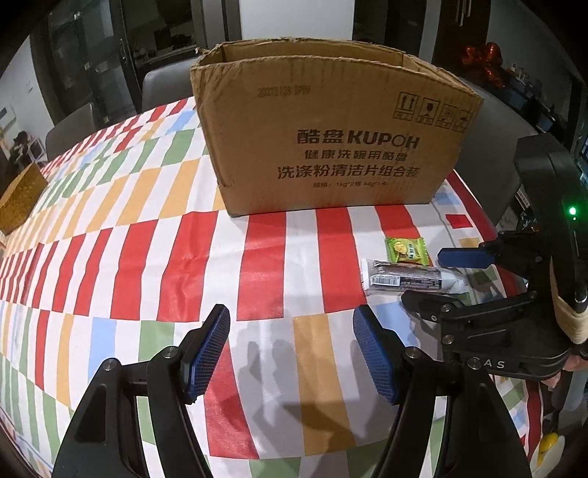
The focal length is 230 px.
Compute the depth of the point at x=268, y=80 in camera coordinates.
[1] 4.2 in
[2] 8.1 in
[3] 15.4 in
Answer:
1
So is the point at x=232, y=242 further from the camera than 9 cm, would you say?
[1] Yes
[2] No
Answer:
1
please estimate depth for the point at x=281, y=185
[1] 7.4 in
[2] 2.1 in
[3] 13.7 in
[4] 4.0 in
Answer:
1
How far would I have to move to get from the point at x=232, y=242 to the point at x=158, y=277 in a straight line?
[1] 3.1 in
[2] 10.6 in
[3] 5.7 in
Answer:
1
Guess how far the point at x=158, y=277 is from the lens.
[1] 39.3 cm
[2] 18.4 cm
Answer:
2
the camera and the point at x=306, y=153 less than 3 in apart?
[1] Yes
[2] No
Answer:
2
